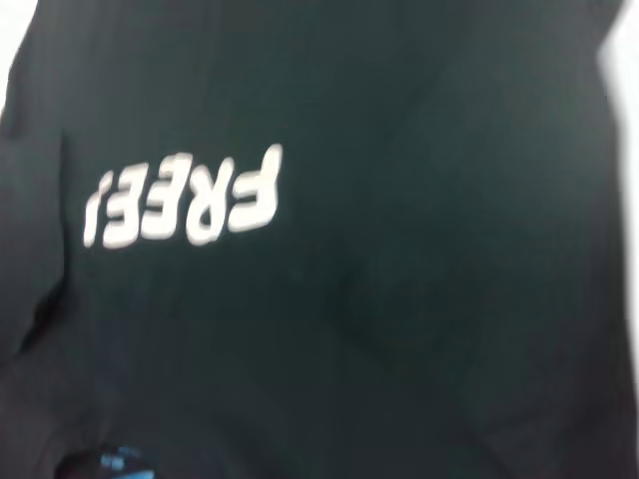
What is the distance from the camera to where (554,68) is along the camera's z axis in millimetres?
262

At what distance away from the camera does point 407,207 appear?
283mm

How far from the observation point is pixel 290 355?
296 mm

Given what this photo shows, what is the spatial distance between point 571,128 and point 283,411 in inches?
7.09

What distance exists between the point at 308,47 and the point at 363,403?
206 mm

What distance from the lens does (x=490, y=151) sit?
268 mm

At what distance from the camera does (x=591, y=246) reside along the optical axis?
0.232m

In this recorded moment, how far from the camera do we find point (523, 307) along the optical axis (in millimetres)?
239

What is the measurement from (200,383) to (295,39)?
0.206 meters

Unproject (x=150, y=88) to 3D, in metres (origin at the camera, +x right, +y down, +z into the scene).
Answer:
(-0.126, -0.110, 0.436)

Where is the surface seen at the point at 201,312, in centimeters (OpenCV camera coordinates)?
(-7.0, 4.0, 33.9)

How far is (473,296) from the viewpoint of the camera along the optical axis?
0.252 metres

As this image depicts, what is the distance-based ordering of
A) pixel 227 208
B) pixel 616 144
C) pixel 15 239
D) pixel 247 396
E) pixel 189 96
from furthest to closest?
pixel 15 239 > pixel 189 96 > pixel 227 208 > pixel 247 396 > pixel 616 144

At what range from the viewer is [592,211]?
0.774 ft

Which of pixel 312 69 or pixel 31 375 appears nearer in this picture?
pixel 312 69

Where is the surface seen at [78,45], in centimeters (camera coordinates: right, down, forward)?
(-20.9, -16.6, 51.7)

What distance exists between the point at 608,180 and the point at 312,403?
15.9 cm

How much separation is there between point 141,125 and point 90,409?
193 mm

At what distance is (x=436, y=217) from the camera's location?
10.73 inches

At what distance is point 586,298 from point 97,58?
42.1 centimetres

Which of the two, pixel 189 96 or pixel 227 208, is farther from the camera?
pixel 189 96

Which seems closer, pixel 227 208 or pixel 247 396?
pixel 247 396

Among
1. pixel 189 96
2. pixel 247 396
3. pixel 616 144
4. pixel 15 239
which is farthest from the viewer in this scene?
pixel 15 239
